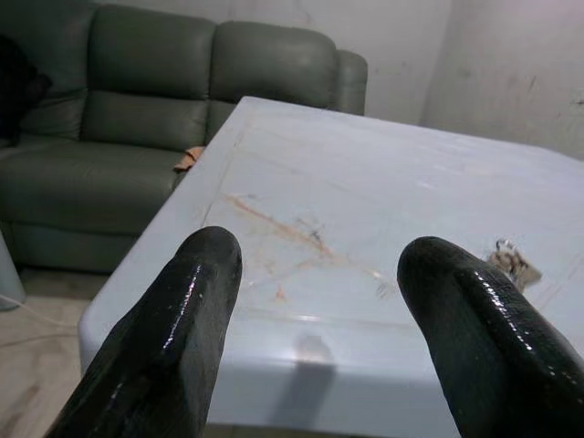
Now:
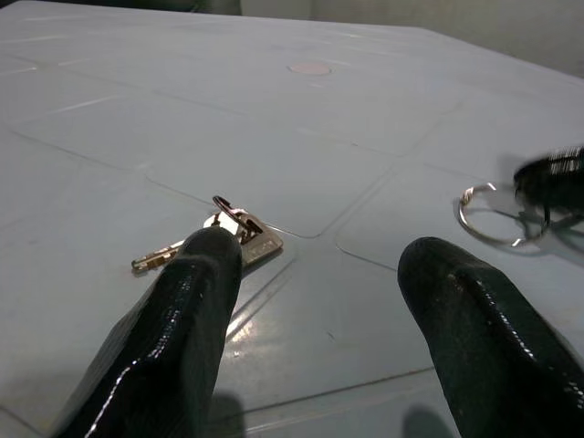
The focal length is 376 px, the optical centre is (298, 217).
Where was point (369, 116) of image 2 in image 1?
[550, 213]
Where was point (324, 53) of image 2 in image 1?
[484, 162]
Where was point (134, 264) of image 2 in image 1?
hidden
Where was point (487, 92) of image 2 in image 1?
out of view
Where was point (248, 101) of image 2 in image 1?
[458, 189]
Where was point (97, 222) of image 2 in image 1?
hidden
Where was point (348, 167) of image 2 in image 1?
[558, 243]
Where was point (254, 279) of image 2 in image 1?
[542, 289]
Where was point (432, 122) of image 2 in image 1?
out of view
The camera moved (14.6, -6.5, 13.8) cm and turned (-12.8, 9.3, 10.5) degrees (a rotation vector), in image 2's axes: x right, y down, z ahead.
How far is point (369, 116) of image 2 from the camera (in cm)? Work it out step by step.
Same point in image 1: (550, 213)
Lens distortion: small
Without the rotation = (550, 213) rotated by (12.8, -9.3, -10.5) degrees = (465, 93)
Parallax in x = 465 - 369 = 96 px
Pixels from centre = 465 - 298 = 167 px
Depth = (focal length · move right - pixels from centre · move ahead) / parallax = (376 · 14.6 - 167 · 13.8) / 96 = (5489.6 - 2304.6) / 96 = 3185 / 96 = 33.2 cm
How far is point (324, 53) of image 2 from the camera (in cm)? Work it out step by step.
Same point in image 1: (484, 162)
Lens distortion: small
Without the rotation = (484, 162) rotated by (12.8, -9.3, -10.5) degrees = (402, 50)
Parallax in x = 402 - 324 = 78 px
Pixels from centre = 402 - 298 = 104 px
Depth = (focal length · move right - pixels from centre · move ahead) / parallax = (376 · 14.6 - 104 · 13.8) / 78 = (5489.6 - 1435.2) / 78 = 4054.4 / 78 = 52.0 cm
